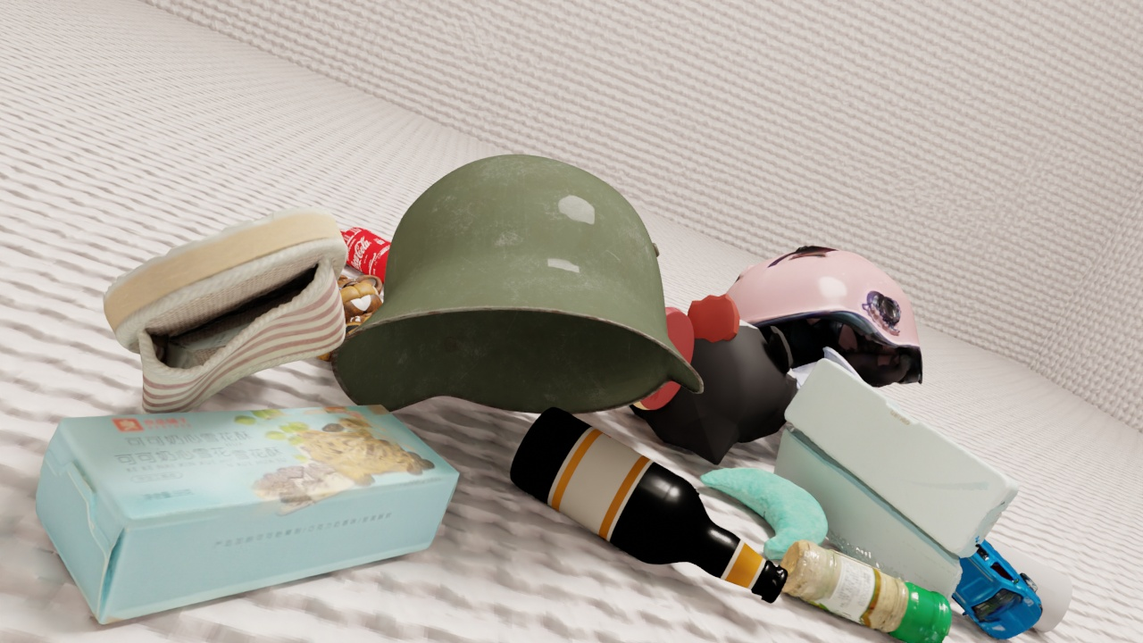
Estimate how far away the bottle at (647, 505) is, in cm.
52.4
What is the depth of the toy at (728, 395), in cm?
77.3
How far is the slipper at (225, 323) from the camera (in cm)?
41.5
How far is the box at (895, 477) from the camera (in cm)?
64.4
